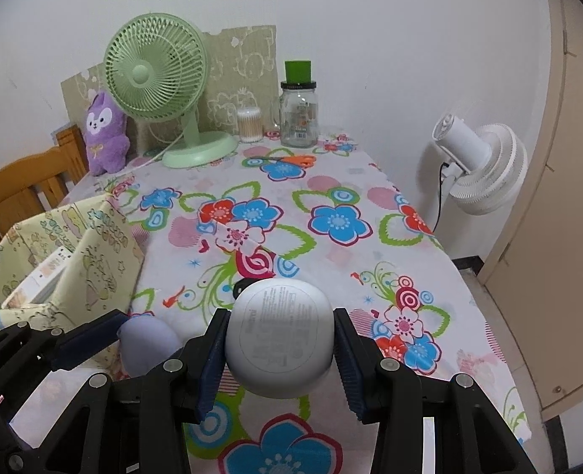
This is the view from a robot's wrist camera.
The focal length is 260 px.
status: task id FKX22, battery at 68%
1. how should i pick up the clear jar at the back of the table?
grip it gently around the body and keep it upright, since it looks like it could be glass.
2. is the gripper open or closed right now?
it looks open, since the black fingers are spread apart.
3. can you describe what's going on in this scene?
there's a table with a bright floral cover pushed up against a pale wall, with a green fan, a purple toy and a jar at the far end. a patterned box sits on the left, and a white fan sticks out on the right. black gripper parts and a round white object fill the front of the view.
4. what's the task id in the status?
the task id is FKX22.
5. What's the depth of the point at x=279, y=338 in this frame (millimeters)? Tell me briefly.
91 millimetres from the camera.
